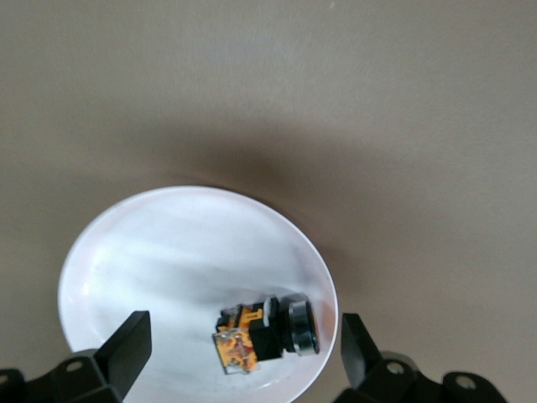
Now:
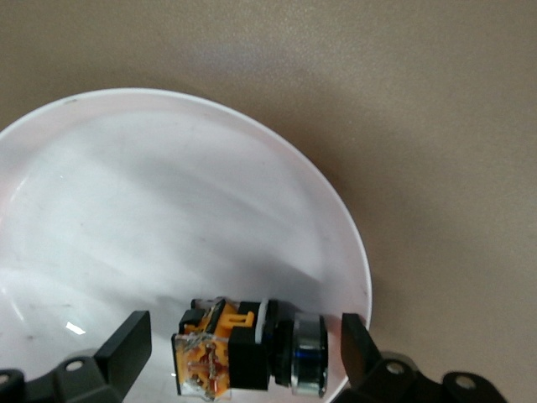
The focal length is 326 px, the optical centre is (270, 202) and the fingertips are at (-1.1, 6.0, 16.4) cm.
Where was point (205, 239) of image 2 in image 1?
[218, 268]
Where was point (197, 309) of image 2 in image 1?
[225, 315]
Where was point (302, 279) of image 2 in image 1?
[288, 280]
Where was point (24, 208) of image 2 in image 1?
[97, 275]
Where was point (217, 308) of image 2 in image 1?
[238, 312]
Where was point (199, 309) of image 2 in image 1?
[226, 315]
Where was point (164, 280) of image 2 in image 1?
[198, 302]
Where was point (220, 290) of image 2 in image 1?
[237, 300]
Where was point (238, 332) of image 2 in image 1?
[253, 323]
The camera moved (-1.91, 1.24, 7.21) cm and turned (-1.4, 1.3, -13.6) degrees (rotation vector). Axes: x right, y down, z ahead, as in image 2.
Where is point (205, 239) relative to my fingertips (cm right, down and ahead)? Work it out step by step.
Match in image 1: (218, 268)
Lens distortion: small
With the camera's turn undone = (218, 268) rotated by (1.4, -1.3, 13.6) degrees = (198, 245)
Parallax in x = 198 − 205 = -7 px, too small to triangulate
Depth ≈ 14.6 cm
Right of the camera = (x − centre x) × depth / focal length = (205 − 270) × 14.6 / 326 = -2.9 cm
Down from the camera = (y − centre y) × depth / focal length = (239 − 202) × 14.6 / 326 = 1.7 cm
Offset = (right, down, depth) − fingertips = (-2.9, 1.7, 14.6) − (-1.1, 6.0, 16.4) = (-1.8, -4.3, -1.8) cm
Between the fingers? no
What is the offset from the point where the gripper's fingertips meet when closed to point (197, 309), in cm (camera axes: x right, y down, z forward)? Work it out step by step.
Match in image 1: (225, 315)
Lens distortion: small
With the camera's turn undone = (225, 315) rotated by (1.4, -1.3, 13.6) degrees = (194, 292)
Parallax in y = 292 − 309 = -17 px
Pixels from centre = 292 − 202 = 90 px
Depth = (focal length × move down − pixels from centre × move ahead) / parallax = (326 × 1.24 − 90 × 7.21) / (-17) = (404.24 − 648.9) / (-17) = -244.66 / (-17) = 14.4 cm
Right of the camera = (x − centre x) × depth / focal length = (197 − 270) × 14.4 / 326 = -3.2 cm
Down from the camera = (y − centre y) × depth / focal length = (309 − 202) × 14.4 / 326 = 4.7 cm
Offset = (right, down, depth) − fingertips = (-3.2, 4.7, 14.4) − (-1.1, 6.0, 16.4) = (-2.1, -1.3, -2.0) cm
Between the fingers? maybe
